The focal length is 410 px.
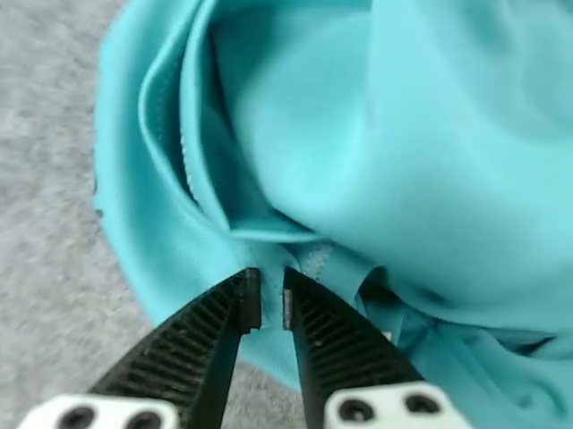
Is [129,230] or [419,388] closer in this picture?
[419,388]

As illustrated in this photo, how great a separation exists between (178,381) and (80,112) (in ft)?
0.297

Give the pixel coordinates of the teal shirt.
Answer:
(404, 134)

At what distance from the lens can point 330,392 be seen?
8.1 cm

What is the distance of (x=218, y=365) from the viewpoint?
9.3 centimetres

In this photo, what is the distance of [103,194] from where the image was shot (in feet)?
0.418

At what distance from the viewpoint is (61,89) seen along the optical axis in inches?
5.02

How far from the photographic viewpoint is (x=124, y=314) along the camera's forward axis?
0.142 meters

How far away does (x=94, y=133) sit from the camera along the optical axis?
0.130 metres

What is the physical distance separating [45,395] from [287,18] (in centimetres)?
15.2

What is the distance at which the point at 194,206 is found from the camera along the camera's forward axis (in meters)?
0.126

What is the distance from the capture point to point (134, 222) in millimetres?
126

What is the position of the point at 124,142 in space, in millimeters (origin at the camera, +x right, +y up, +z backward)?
(-45, 20, -122)

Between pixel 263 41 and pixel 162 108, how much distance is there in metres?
0.036

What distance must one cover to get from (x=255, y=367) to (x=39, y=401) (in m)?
0.078

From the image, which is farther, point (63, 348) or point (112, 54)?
point (63, 348)

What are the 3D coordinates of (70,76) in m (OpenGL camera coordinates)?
(-0.064, 0.042, -0.127)

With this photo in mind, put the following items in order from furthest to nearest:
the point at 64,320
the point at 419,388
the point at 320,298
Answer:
1. the point at 64,320
2. the point at 320,298
3. the point at 419,388
